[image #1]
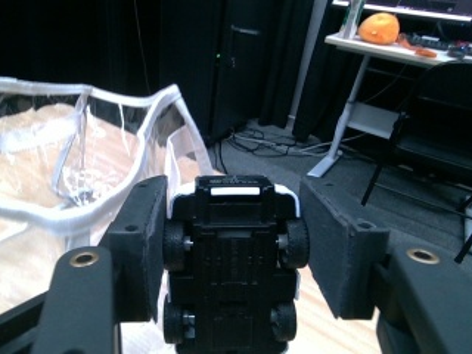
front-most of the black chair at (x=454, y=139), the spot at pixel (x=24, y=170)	the spot at pixel (x=24, y=170)
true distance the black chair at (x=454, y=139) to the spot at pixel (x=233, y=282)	163 centimeters
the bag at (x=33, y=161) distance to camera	46 centimeters
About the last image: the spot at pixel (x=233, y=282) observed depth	9 centimeters
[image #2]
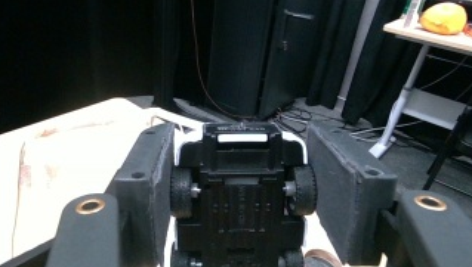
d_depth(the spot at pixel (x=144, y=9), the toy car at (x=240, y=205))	140 centimeters
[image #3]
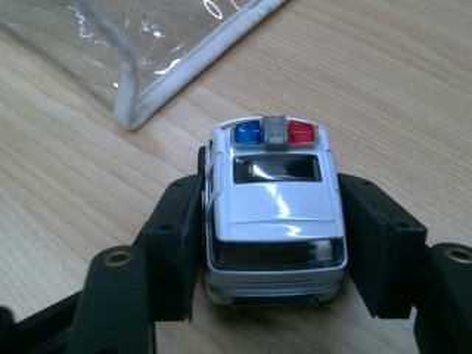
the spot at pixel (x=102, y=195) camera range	12 centimeters
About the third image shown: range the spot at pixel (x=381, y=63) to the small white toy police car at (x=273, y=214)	12 centimeters
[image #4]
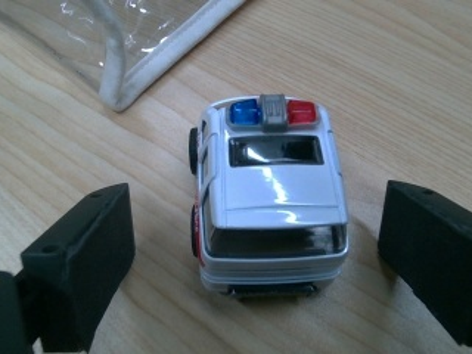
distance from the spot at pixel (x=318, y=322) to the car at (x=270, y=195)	4 centimeters
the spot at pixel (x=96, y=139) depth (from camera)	12 centimeters
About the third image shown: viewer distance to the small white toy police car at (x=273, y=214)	7 centimeters
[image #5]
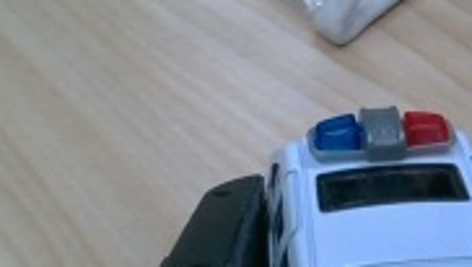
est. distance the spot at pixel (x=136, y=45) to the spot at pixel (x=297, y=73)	5 centimeters
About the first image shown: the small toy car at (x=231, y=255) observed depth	9 centimeters
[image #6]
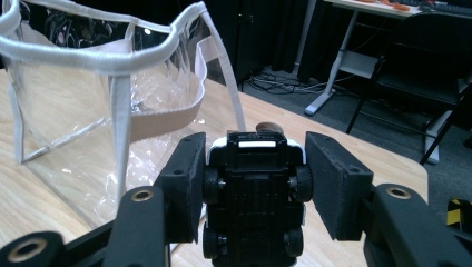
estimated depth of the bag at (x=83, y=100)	44 centimeters
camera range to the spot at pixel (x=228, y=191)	9 centimeters
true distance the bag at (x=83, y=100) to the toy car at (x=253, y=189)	45 centimeters
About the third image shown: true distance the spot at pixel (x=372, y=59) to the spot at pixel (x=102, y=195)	14 centimeters
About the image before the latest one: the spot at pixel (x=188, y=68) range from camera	16 centimeters
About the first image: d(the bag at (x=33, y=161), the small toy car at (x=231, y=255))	48 centimeters
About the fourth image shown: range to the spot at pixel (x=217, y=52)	14 centimeters
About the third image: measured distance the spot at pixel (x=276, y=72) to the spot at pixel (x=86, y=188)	10 centimeters
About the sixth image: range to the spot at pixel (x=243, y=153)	9 centimeters
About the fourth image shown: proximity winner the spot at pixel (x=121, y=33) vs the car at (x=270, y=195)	the car at (x=270, y=195)
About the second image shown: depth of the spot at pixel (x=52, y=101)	130 centimeters
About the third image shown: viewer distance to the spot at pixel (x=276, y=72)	15 centimeters
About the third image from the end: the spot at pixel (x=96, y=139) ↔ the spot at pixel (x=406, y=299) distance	12 centimeters
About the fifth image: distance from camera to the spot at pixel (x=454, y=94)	14 centimeters
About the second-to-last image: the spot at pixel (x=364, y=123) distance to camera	9 centimeters
